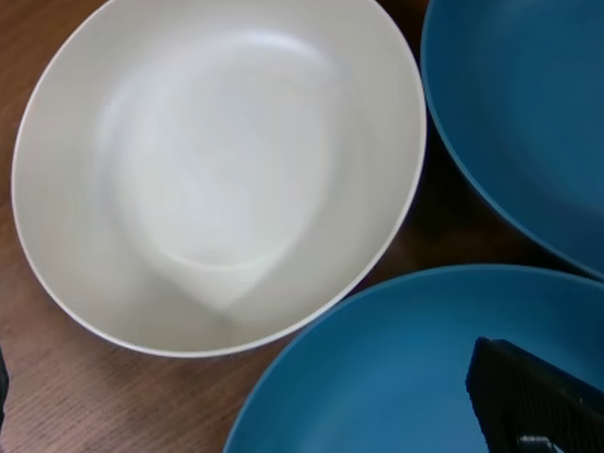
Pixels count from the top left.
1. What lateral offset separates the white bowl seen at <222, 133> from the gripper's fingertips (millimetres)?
17 millimetres left.
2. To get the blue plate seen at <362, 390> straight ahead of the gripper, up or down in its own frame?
Down.
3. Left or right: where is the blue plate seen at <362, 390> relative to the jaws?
Right.
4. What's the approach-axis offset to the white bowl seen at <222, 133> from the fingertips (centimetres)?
19.1 centimetres.
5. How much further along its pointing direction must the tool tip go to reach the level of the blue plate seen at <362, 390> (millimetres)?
79 millimetres.
